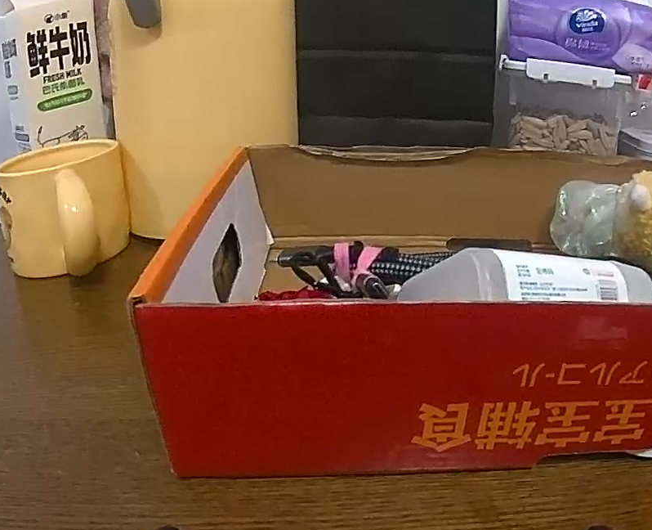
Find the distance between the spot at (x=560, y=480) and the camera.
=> 19 cm
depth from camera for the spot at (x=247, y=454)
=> 20 cm
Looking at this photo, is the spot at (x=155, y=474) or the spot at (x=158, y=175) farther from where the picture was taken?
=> the spot at (x=158, y=175)
